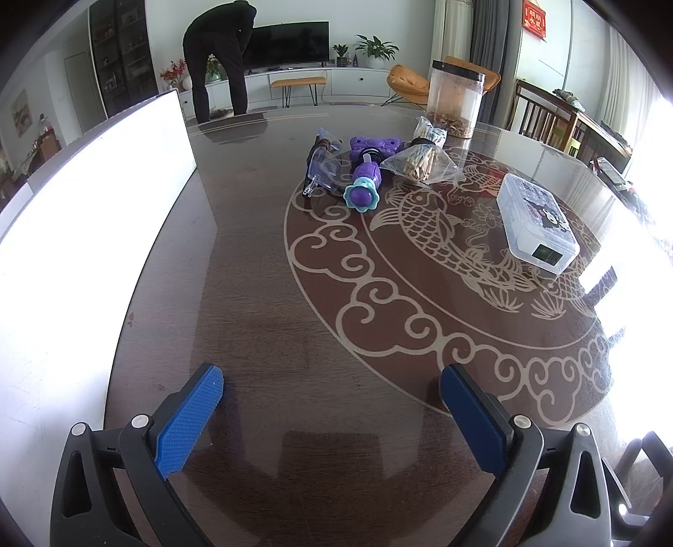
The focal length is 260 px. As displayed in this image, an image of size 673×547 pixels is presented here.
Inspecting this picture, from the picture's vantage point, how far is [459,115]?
0.287m

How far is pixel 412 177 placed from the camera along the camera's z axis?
0.193m

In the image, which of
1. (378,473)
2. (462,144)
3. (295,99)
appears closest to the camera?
(378,473)

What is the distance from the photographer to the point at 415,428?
0.321ft

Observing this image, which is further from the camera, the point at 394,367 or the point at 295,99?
the point at 295,99

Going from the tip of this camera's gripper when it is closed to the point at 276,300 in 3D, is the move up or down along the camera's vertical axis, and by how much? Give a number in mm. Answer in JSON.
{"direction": "up", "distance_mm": 30}

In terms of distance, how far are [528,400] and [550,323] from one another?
61 millimetres

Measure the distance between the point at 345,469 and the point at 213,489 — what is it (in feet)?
0.193

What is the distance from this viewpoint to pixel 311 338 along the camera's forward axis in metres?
0.125

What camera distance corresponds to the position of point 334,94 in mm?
2016

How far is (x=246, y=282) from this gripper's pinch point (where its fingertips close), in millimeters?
64

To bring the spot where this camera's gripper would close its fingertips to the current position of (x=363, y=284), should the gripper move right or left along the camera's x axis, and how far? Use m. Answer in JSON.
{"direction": "right", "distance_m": 0.019}

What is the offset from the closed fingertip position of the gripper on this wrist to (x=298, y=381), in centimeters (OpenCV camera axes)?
(-1.4, 0.5, -1.8)

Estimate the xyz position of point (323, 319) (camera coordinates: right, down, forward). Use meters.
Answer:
(-0.003, 0.014, 0.131)

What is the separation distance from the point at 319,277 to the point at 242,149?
0.224m

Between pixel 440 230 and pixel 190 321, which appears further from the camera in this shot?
pixel 440 230

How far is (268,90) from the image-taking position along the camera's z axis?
6.278 feet

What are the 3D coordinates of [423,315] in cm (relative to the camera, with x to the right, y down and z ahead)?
(5.0, 1.2, 13.1)

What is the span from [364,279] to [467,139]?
33.9cm

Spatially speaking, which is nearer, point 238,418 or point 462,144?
point 238,418

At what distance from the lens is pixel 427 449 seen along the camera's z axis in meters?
0.092

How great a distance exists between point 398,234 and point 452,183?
0.359ft

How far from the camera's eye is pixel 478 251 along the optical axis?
0.527 feet

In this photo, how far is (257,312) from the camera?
0.439ft

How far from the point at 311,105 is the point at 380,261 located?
2.599 meters

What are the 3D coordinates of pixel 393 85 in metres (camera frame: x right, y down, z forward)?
(0.463, -1.492, 1.388)

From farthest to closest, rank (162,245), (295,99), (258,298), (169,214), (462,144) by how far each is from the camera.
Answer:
1. (295,99)
2. (462,144)
3. (169,214)
4. (162,245)
5. (258,298)
